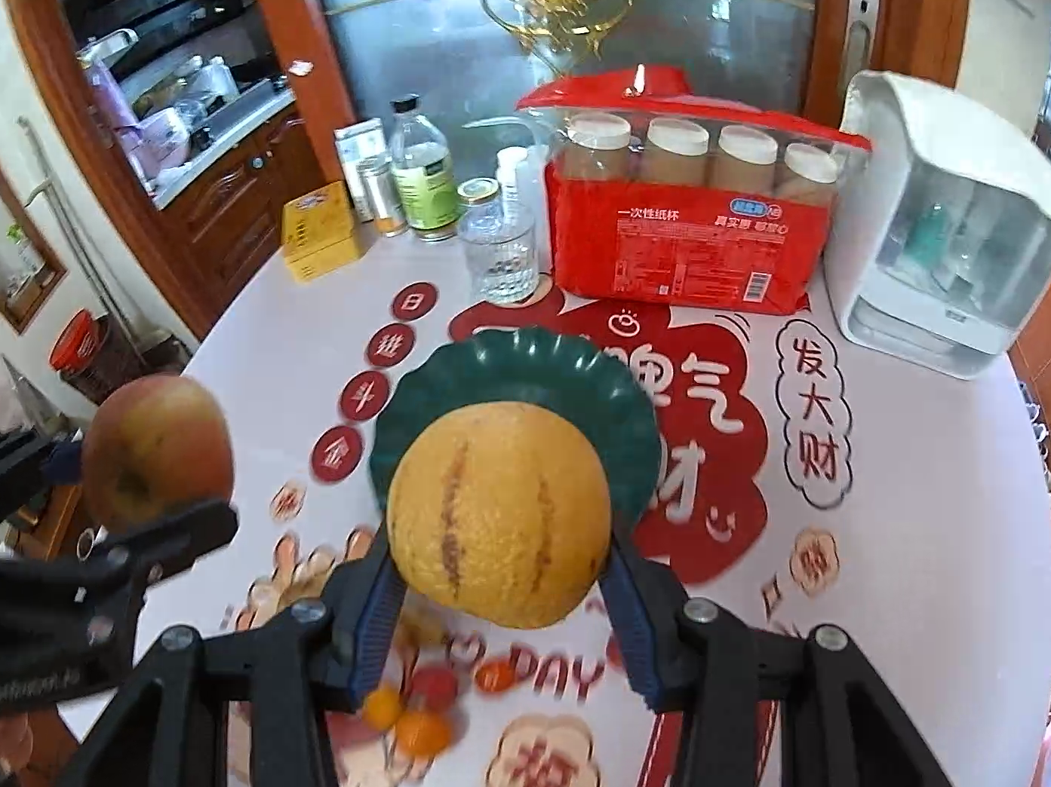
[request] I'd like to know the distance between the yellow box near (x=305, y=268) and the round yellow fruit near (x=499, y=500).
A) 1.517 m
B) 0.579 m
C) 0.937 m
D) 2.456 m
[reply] B
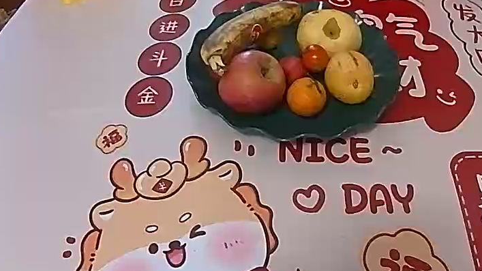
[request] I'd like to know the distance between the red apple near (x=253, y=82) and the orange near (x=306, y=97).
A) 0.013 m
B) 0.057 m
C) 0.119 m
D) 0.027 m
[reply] B
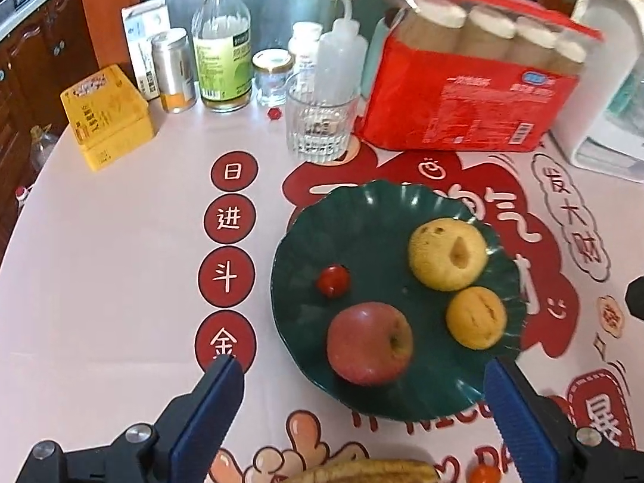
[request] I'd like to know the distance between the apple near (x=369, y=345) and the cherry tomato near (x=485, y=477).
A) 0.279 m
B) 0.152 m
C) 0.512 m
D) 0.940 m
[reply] B
